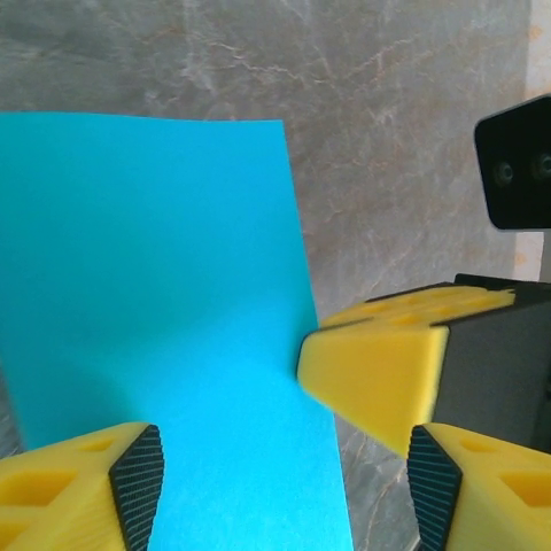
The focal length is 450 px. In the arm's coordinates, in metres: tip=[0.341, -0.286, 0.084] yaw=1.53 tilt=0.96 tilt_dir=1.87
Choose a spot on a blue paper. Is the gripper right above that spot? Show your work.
Blue paper: at (132, 246)
Spot straight below the gripper: (188, 406)
Error right in the image ~ -0.007 m
Error up in the image ~ 0.040 m
Image right, in the arm's axes = (cos(yaw), sin(yaw)) = (cos(1.53), sin(1.53)) = (0.041, 0.999)
Image up, in the arm's axes = (-sin(yaw), cos(yaw)) = (-0.999, 0.041)
Move = error right * image right + error up * image up = -0.007 * (0.041, 0.999) + 0.040 * (-0.999, 0.041) = (-0.040, -0.005) m
New position = tip + move = (0.341, -0.286) + (-0.040, -0.005) = (0.301, -0.291) m
Distance to move = sqrt((-0.040)**2 + (-0.005)**2) = 0.040 m
Lined up (within 0.02 m)? 0.040 >= 0.02, so no
